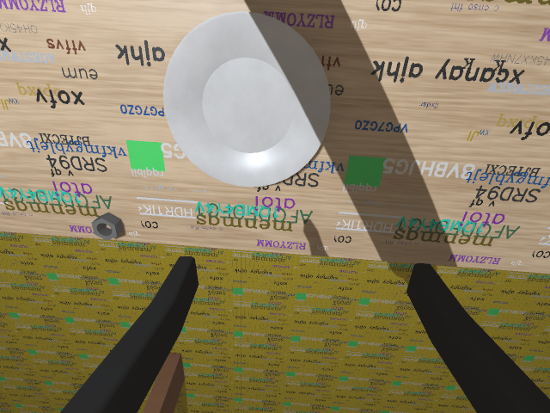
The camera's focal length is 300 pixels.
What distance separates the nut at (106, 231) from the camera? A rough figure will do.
42 cm.
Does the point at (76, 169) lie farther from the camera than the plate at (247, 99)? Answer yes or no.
Yes.
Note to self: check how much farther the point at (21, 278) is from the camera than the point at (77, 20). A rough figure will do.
125 cm.
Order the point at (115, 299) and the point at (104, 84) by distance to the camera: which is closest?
The point at (104, 84).
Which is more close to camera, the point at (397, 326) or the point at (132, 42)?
The point at (132, 42).
